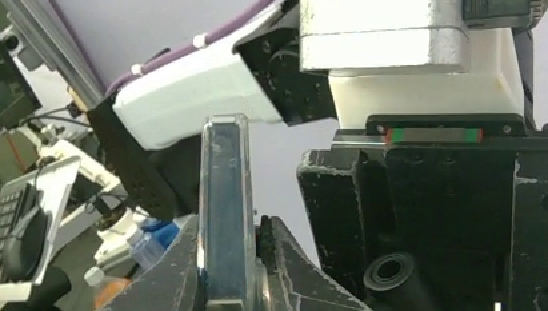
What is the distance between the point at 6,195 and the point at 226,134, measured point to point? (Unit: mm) About 802 mm apart.
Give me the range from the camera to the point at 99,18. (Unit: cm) 80.5 cm from the camera.
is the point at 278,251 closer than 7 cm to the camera no
